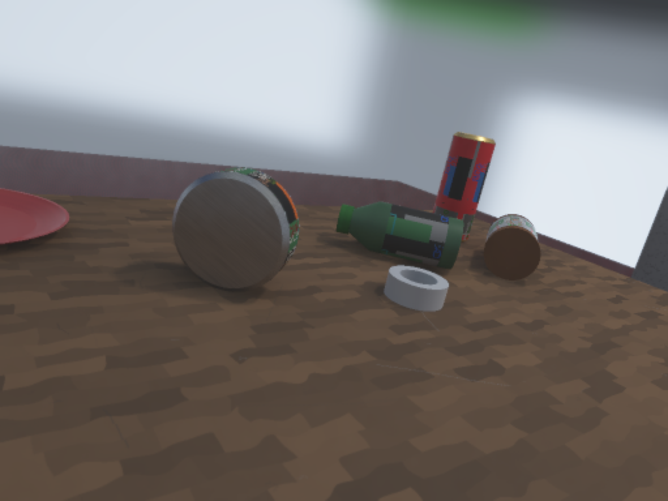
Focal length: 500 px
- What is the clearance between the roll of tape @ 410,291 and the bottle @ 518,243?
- 12.0 cm.
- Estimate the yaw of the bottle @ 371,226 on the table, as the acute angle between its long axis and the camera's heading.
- 85 deg.
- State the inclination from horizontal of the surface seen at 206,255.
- 90 deg.
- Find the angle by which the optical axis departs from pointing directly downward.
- 73 deg.
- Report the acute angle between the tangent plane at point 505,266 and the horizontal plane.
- 90 deg.
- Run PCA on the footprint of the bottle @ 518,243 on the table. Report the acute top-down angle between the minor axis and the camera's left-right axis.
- 16 deg.
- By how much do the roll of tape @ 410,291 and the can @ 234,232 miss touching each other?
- 8.7 cm.
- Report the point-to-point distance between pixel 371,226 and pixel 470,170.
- 18.7 cm.
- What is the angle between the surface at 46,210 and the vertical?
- 68 deg.
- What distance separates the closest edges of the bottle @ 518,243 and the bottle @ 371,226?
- 3.1 cm.
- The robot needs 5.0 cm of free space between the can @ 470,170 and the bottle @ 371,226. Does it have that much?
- Yes.
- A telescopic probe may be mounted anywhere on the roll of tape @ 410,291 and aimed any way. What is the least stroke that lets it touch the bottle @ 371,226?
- 6.2 cm.
